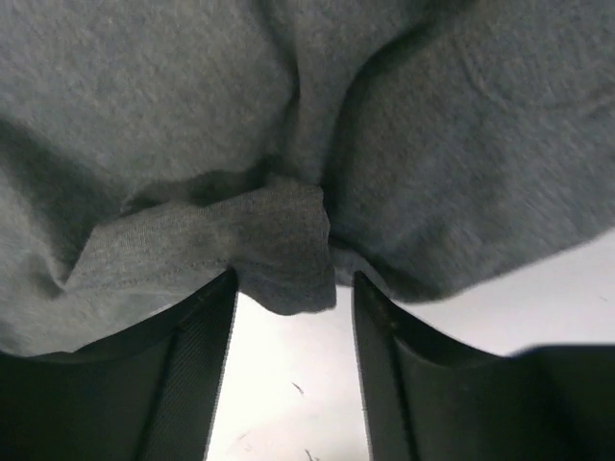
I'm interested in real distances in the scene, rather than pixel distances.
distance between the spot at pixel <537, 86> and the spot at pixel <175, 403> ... 13.4cm
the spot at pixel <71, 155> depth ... 14.8cm
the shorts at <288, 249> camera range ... 14.1cm
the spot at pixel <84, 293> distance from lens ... 18.1cm
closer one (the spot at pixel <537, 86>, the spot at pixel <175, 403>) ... the spot at pixel <175, 403>
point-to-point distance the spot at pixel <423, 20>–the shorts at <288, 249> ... 8.6cm
